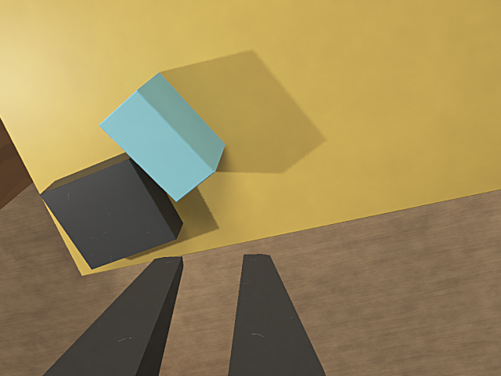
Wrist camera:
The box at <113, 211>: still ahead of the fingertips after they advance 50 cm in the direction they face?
no

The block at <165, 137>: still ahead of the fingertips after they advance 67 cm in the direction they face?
no

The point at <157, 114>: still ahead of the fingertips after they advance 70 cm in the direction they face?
no

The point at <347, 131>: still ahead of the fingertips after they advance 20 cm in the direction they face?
yes

